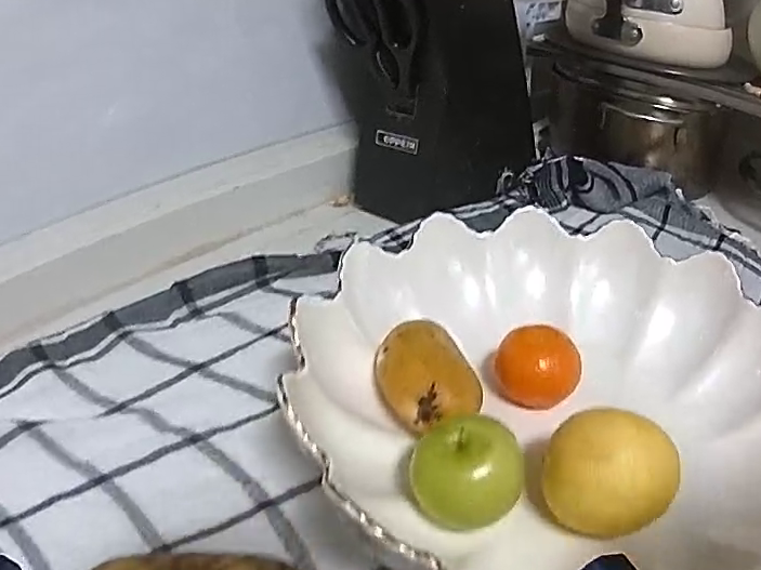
If the image is split into two equal columns numbered 0 and 1 from the left, which holds the yellow lemon, column 0 or column 1?
Column 1.
Which has fewer pixel columns between it and the image's left edge: the mango or the yellow lemon?
The mango.
With focus locked on the yellow lemon, does the knife block at (445,69) sit in front of the focus or behind the focus?
Behind the focus.
If the lens is focused on the knife block at (445,69), should I tell the photographer to turn the focus nearer or farther to sharpen the yellow lemon?
Nearer.
